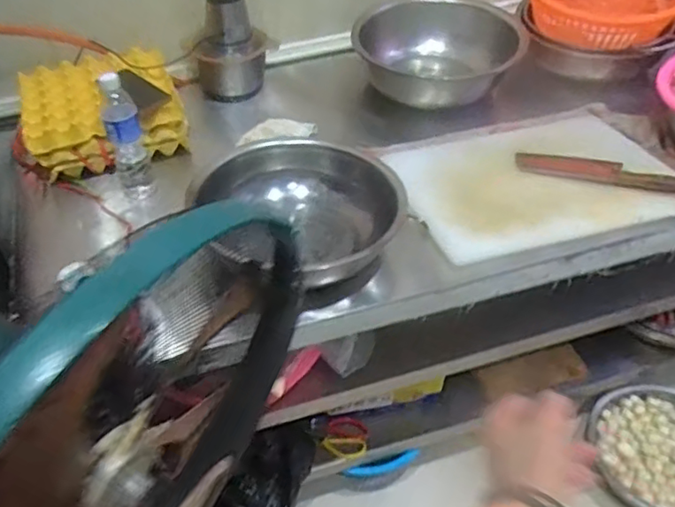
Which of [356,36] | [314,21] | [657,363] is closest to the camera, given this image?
[356,36]

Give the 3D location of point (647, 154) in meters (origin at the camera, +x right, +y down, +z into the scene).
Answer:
(0.571, -0.181, 1.210)

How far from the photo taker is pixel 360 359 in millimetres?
1085

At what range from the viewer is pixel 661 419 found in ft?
5.241

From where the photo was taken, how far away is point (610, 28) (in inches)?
54.12

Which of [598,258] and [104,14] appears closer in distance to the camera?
[598,258]

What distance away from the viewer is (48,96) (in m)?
1.130

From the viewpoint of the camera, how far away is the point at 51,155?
3.532ft

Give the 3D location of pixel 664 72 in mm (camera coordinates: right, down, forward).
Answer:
(614, -341, 1246)

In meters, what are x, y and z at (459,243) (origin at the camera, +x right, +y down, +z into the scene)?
(0.198, -0.014, 1.030)

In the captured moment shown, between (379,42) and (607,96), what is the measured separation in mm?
543

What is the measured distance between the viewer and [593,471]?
4.961 ft

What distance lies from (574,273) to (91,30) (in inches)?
48.66

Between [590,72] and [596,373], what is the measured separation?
77.5 cm

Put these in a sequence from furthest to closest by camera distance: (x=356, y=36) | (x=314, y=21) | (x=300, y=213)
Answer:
(x=314, y=21)
(x=356, y=36)
(x=300, y=213)

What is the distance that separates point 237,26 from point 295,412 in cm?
83.4

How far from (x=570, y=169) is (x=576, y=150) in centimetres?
7.7

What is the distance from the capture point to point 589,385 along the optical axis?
1665 mm

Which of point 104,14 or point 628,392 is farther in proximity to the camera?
point 628,392

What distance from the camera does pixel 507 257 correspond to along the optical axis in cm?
100.6

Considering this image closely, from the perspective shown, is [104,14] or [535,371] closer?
[104,14]

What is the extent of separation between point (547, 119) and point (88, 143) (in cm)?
93.3

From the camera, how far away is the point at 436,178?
1.150 m
